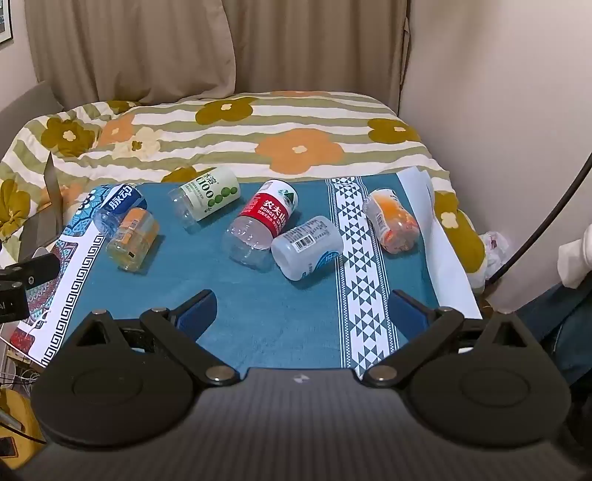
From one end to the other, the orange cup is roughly 99mm.
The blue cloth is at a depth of 329mm.
